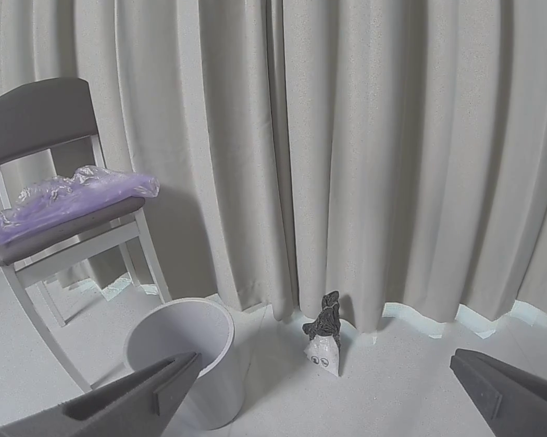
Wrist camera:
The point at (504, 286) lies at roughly 58.3 cm from the camera.
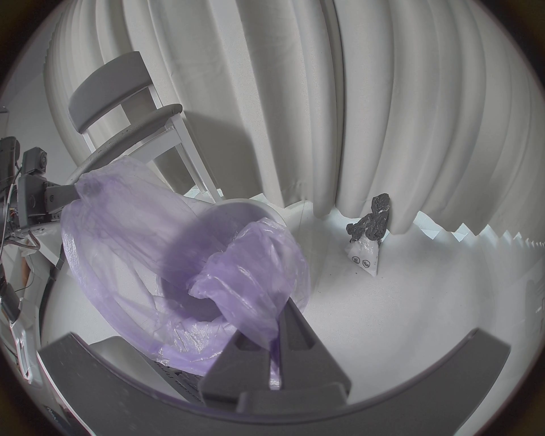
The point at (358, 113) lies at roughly 24.2 cm from the camera.
